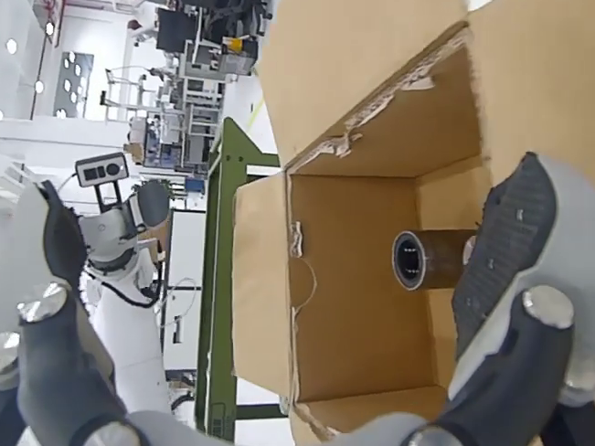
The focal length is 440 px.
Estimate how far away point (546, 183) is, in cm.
8.7
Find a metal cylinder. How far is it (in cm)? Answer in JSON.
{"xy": [426, 259], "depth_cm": 35.4}
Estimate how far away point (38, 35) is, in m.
7.093
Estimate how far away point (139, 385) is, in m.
0.635
